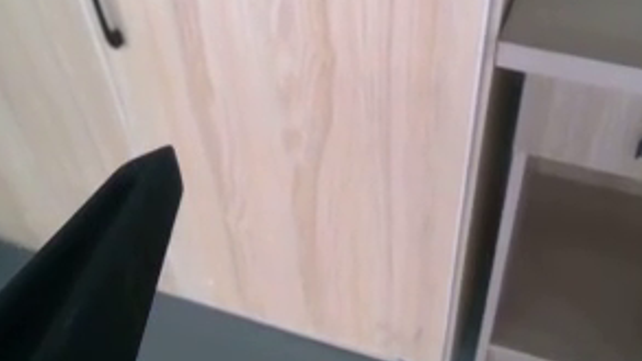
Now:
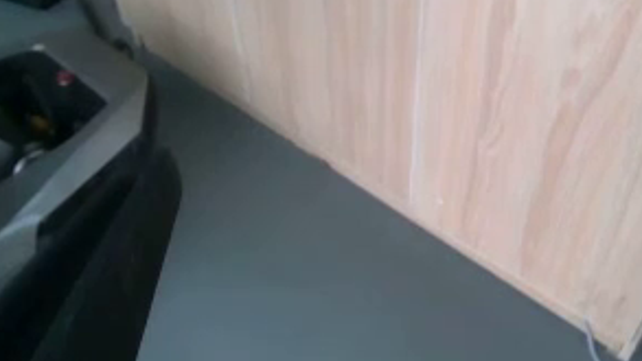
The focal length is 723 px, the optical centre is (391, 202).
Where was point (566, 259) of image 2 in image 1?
[354, 307]
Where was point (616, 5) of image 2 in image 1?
[309, 60]
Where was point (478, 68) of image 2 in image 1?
[198, 146]
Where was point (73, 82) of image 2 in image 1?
out of view
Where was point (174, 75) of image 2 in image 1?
out of view
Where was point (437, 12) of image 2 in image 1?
[132, 98]
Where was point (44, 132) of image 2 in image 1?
out of view
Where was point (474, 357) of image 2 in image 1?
out of view
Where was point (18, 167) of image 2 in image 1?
out of view
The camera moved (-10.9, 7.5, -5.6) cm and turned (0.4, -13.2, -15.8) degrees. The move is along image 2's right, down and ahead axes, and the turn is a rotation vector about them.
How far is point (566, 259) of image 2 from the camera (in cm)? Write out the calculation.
In image 1: (354, 307)
Lens distortion: small
With the camera's turn undone = (354, 307) rotated by (-0.4, 13.2, 15.8) degrees = (491, 322)
Disparity in x = 491 - 566 = -75 px
Pixels from centre = 491 - 391 = 100 px
Depth = (focal length * move right - pixels from centre * move ahead) / disparity = (723 * (-10.9) - 100 * (-5.6)) / (-75) = (-7880.7 - (-560)) / (-75) = -7320.7 / (-75) = 97.6 cm
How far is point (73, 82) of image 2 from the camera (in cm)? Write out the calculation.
In image 1: out of view, so can't triangulate
Depth ~ 108.4 cm
